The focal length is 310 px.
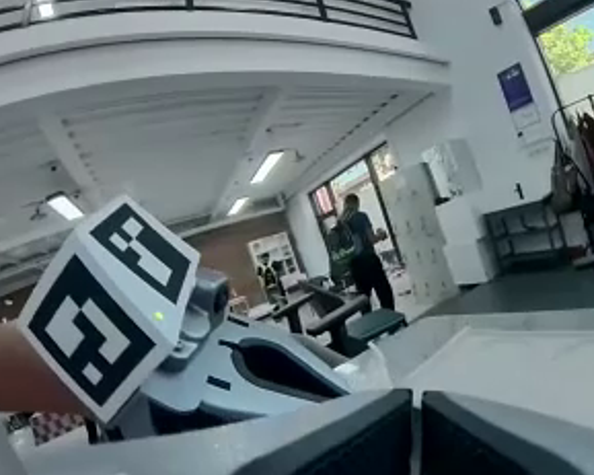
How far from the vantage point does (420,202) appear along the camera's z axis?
348.2 centimetres

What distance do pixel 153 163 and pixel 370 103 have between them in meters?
2.895

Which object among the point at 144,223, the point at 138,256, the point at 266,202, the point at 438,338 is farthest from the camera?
the point at 266,202

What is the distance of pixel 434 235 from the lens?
3380 millimetres

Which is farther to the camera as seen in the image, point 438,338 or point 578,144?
point 578,144

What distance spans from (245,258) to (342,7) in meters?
3.904

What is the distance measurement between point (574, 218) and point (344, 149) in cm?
372.5

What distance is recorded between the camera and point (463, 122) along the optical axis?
3.084m

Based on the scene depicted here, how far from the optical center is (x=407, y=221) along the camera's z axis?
3729 millimetres

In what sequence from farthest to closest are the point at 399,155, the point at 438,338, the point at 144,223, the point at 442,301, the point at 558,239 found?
the point at 399,155 > the point at 442,301 > the point at 558,239 > the point at 438,338 > the point at 144,223

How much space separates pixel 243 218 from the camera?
552.7 cm

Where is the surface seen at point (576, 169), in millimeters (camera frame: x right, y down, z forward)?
(2390, -642, 1943)

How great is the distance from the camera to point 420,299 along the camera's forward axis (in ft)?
12.491

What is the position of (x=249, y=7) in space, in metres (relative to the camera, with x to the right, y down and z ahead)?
(-0.573, -2.054, 2.607)

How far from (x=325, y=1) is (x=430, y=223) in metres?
2.761

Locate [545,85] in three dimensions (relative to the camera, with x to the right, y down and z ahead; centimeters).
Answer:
(225.6, -154.8, 214.3)

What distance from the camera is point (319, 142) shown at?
195.61 inches

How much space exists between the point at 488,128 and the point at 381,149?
195.8cm

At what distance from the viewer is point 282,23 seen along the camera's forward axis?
235.8cm

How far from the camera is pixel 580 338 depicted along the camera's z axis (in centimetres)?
20.3

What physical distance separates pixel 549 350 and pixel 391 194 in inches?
153.24

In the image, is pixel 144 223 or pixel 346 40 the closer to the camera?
pixel 144 223
